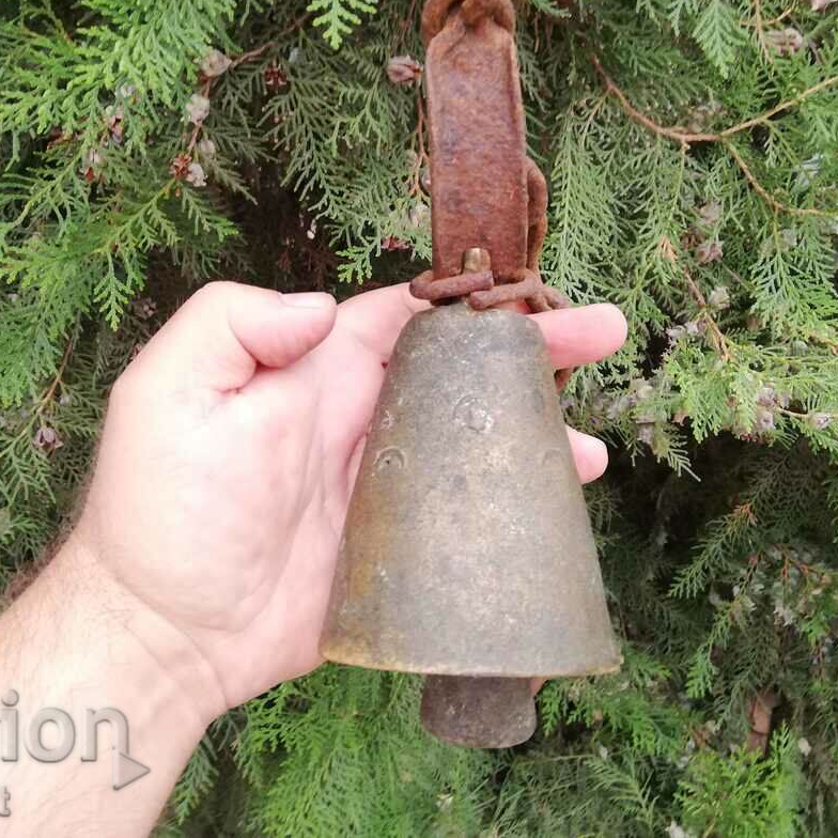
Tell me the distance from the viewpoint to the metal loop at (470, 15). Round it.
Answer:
~33cm
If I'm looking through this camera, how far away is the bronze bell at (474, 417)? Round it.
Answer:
~34cm
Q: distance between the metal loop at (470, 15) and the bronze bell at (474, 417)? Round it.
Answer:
~11cm
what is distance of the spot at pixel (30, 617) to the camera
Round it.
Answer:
~44cm
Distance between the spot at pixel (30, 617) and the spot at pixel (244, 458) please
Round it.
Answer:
~10cm
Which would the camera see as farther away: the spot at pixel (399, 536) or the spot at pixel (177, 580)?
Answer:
the spot at pixel (177, 580)
